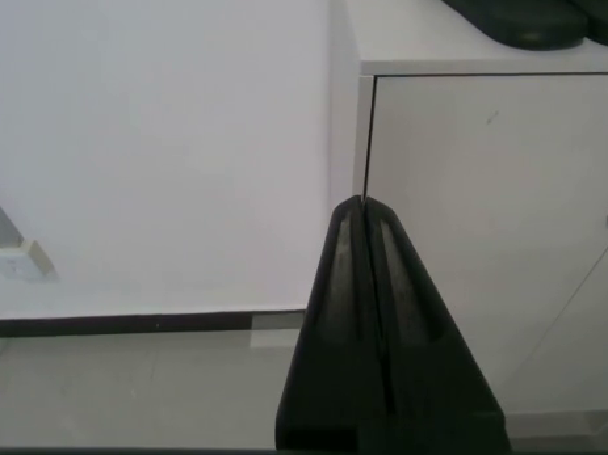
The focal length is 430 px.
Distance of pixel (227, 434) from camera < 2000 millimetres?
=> Yes
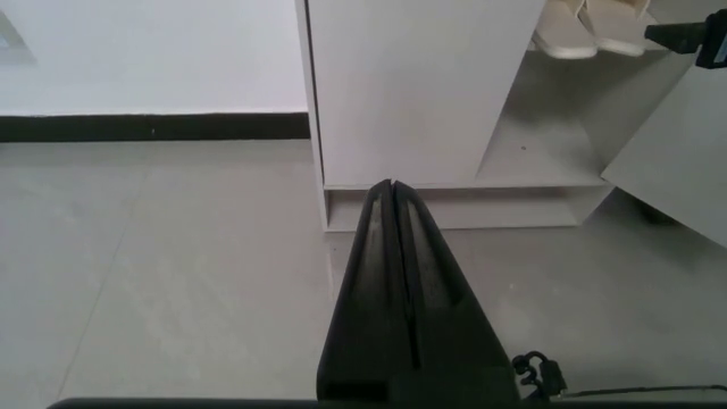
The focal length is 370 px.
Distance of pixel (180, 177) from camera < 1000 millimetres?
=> Yes
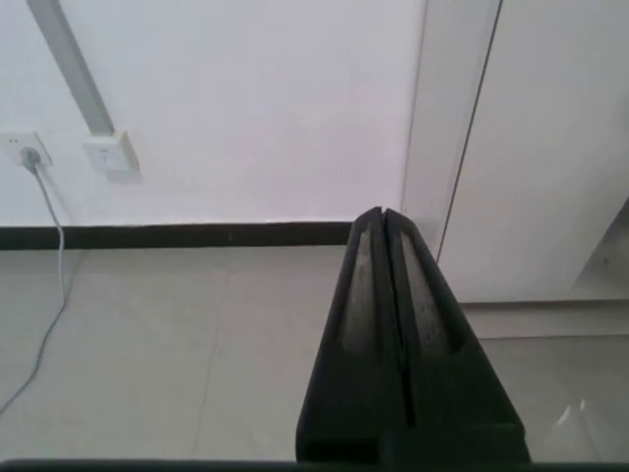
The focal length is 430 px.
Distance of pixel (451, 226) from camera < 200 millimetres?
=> No
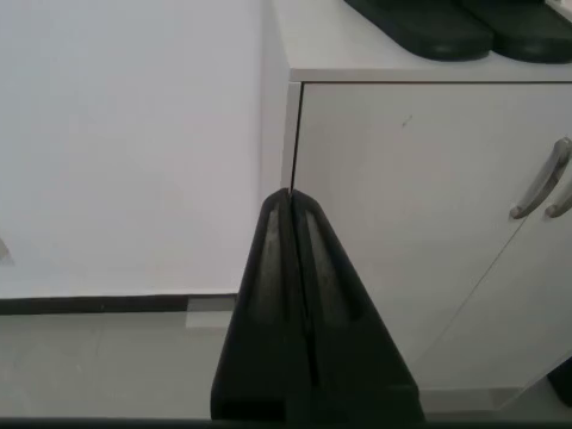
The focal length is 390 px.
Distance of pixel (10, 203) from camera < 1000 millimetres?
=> Yes
